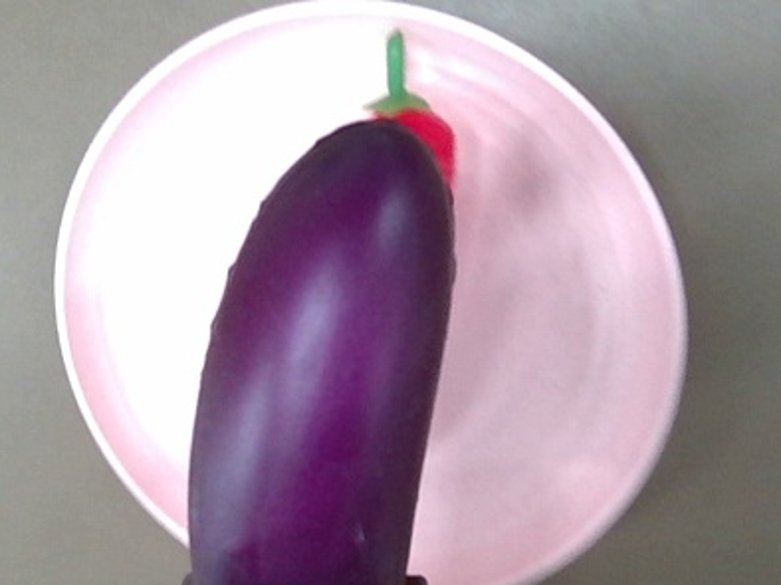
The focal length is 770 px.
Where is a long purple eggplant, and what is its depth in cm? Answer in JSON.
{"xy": [332, 322], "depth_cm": 10.2}
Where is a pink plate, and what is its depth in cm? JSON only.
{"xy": [565, 361], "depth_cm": 23.8}
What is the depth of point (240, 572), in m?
0.116
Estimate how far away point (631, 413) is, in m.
0.230
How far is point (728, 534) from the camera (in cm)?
25.4
